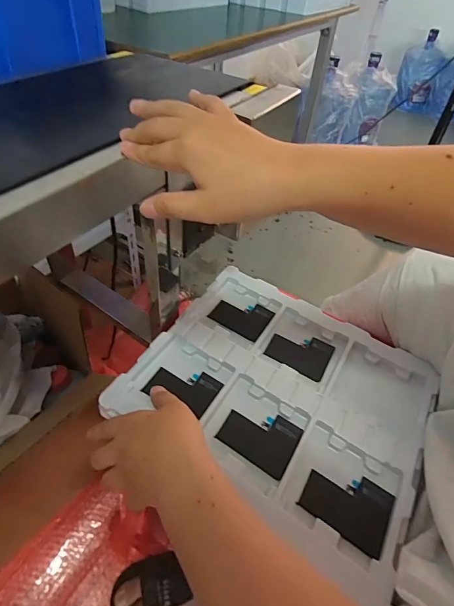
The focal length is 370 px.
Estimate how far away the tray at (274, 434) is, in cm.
43.8
